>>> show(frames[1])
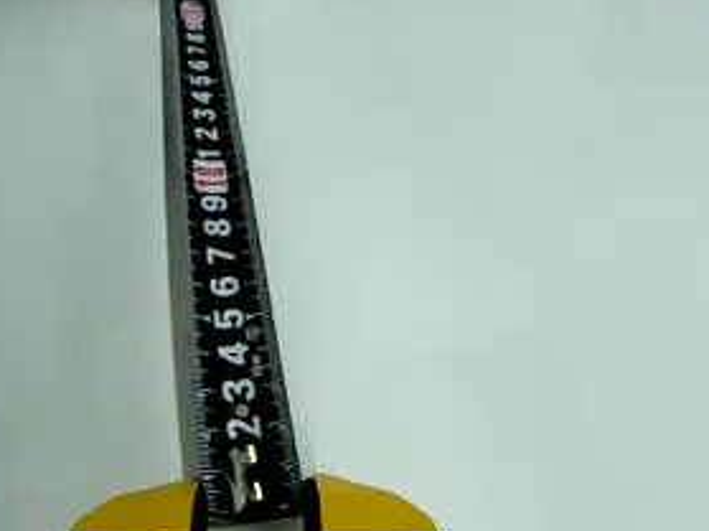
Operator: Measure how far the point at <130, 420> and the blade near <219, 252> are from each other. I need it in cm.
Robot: The distance of the point at <130, 420> from the blade near <219, 252> is about 5.3 centimeters.
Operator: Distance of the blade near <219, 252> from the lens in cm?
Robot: The camera is separated from the blade near <219, 252> by 14.7 centimeters.
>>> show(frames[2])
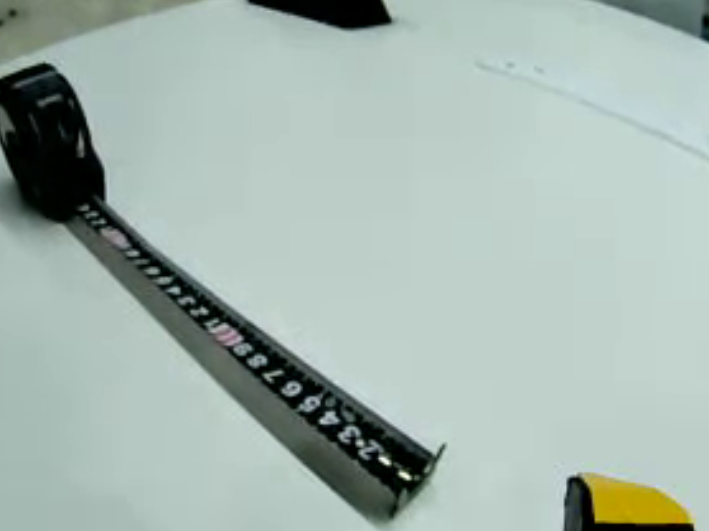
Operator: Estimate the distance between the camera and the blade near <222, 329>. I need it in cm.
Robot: The distance from the camera to the blade near <222, 329> comes out to 22.3 centimeters.
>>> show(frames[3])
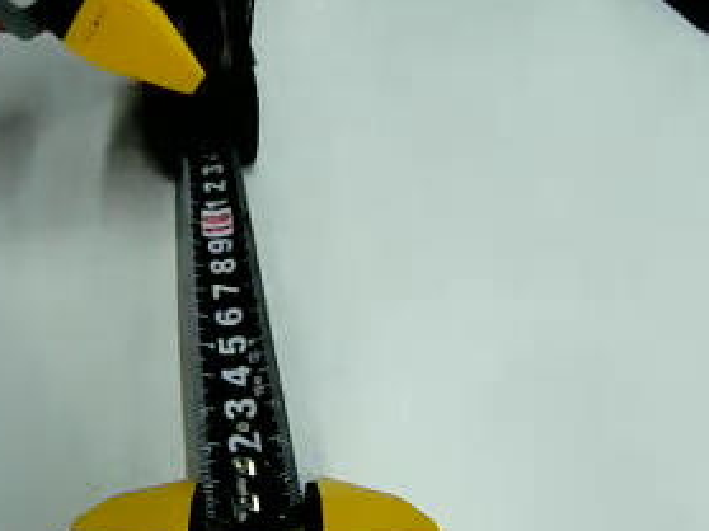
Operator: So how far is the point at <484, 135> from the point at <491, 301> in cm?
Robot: The point at <484, 135> and the point at <491, 301> sit about 9.1 centimeters from each other.
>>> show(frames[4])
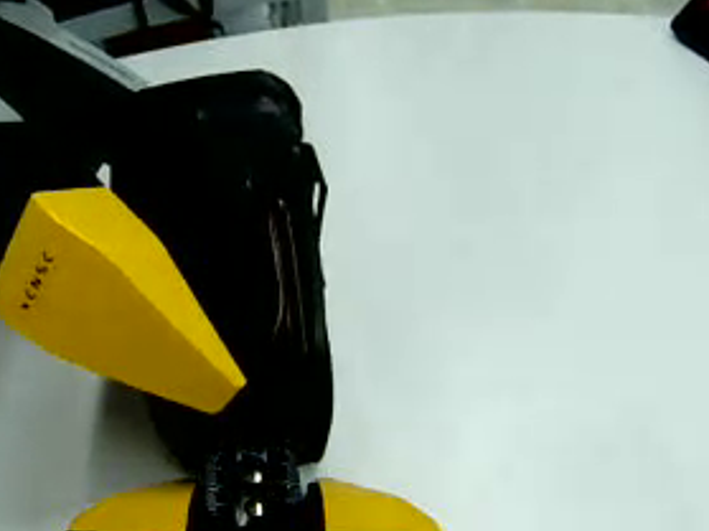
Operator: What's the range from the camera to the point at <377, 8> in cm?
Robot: The depth of the point at <377, 8> is 270.9 centimeters.
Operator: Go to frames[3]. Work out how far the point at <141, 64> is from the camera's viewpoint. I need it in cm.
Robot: From where the picture was taken, the point at <141, 64> is about 16.2 centimeters away.
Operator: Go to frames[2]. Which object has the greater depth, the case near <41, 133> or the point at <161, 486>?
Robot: As for the case near <41, 133> and the point at <161, 486>, the farther away is the case near <41, 133>.
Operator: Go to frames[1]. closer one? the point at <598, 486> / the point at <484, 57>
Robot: Of the point at <598, 486> and the point at <484, 57>, the camera is closer to the point at <598, 486>.
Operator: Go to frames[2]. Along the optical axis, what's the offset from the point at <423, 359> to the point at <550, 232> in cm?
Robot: The depth of the point at <550, 232> minus the depth of the point at <423, 359> comes out to 7.8 centimeters.
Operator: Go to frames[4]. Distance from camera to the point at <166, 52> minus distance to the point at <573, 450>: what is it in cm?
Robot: From the camera, the point at <166, 52> is more distant than the point at <573, 450> by 26.6 centimeters.
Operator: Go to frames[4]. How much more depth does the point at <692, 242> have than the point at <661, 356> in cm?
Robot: Along the depth axis, the point at <692, 242> lies beyond the point at <661, 356> by 4.3 centimeters.
